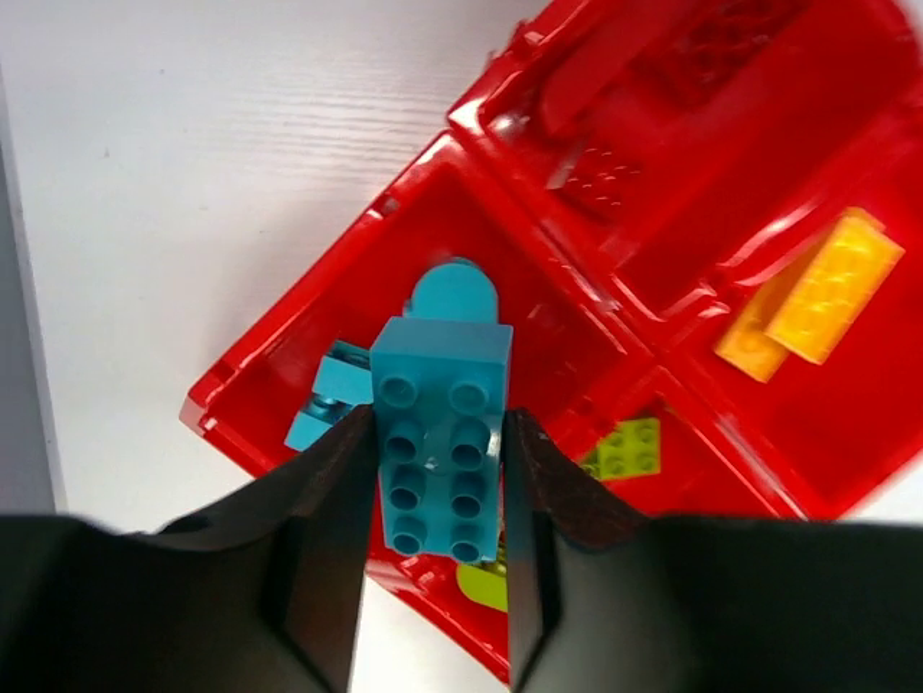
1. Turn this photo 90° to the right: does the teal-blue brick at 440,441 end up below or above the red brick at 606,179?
above
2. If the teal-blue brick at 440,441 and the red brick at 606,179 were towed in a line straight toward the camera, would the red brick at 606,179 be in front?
no
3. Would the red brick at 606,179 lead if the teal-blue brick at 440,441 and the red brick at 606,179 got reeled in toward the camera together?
no
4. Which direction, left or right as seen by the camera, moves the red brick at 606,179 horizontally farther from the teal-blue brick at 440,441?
right
